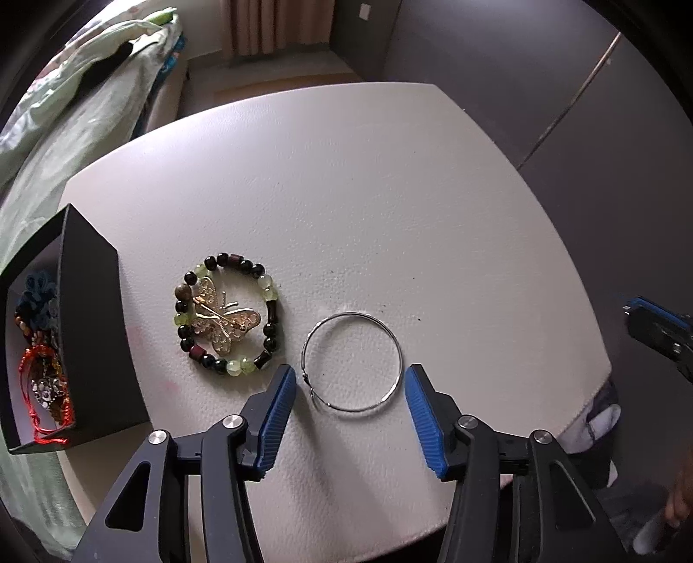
The true width of the jewelry at column 379, row 323 is 52 millimeters.
From the lens, the jewelry at column 379, row 323 is about 137 millimeters away.
